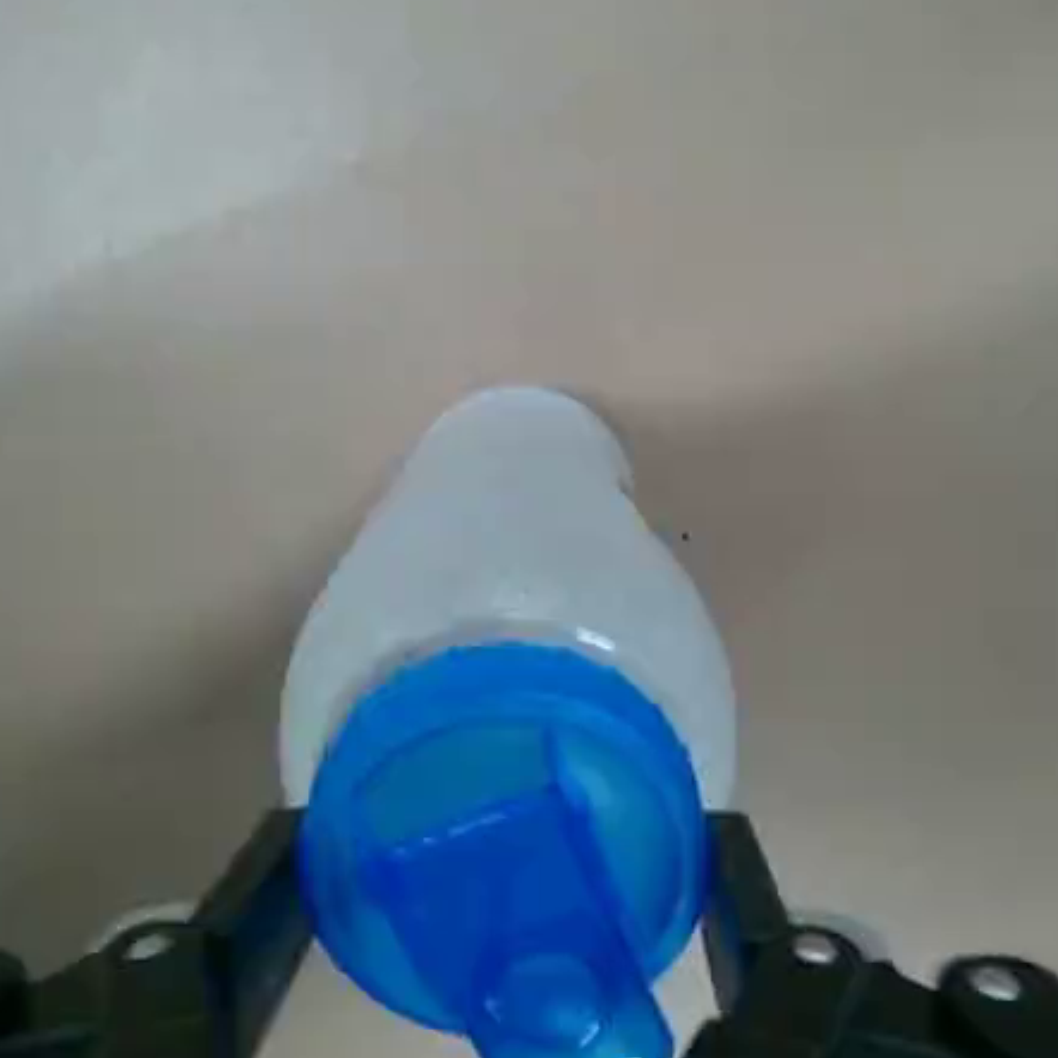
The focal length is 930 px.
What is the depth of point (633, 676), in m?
0.159
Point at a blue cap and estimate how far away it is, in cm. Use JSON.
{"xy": [501, 841], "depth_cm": 13.1}
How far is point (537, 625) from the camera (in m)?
0.156
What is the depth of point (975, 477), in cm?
38.3
